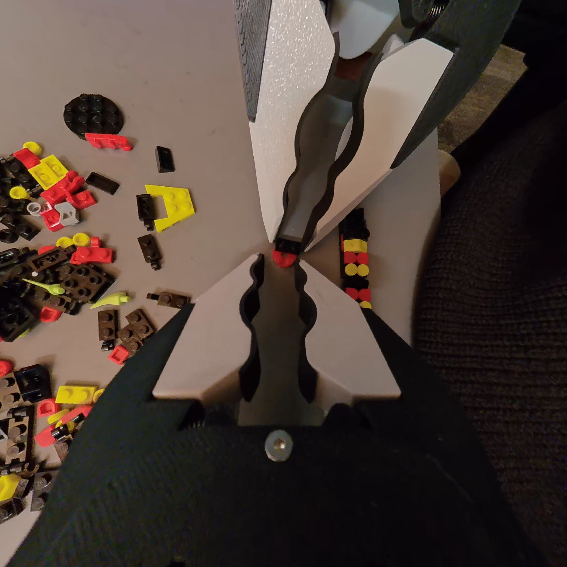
the spot at (269,351) distance to camera (millimetres): 145
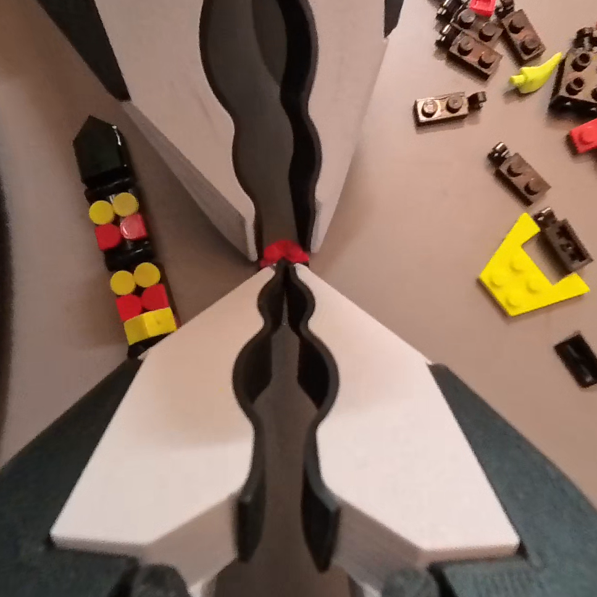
the spot at (176,491) distance to camera (millimetres): 69
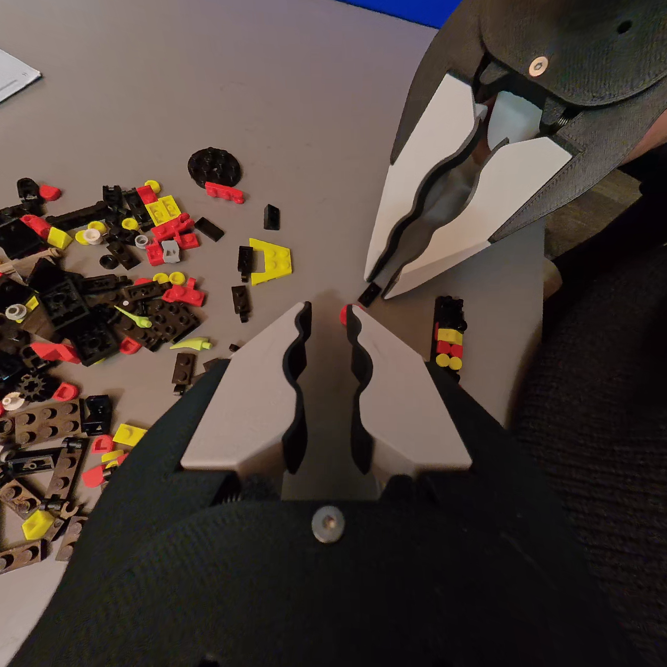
the spot at (642,182) distance to camera (millimetres): 231
